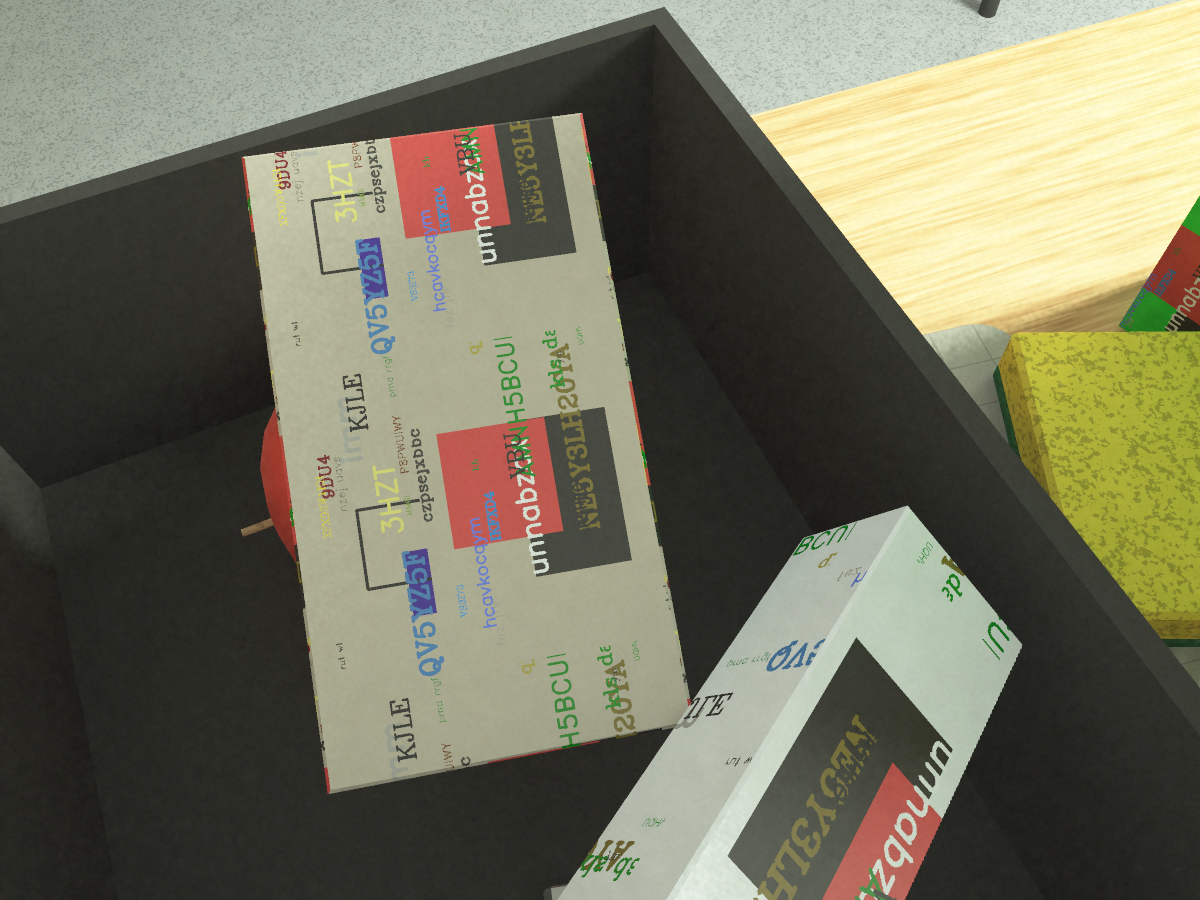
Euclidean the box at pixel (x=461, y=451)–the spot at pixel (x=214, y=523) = 18.3 centimetres.
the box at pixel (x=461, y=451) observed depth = 23.2 centimetres.
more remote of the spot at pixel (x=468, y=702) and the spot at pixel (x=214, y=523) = The spot at pixel (x=214, y=523).
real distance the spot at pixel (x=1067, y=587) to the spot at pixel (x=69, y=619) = 31.1 centimetres.
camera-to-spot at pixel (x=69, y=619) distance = 35.9 centimetres.
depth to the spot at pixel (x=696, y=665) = 34.6 centimetres.
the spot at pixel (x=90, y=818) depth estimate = 31.4 centimetres.
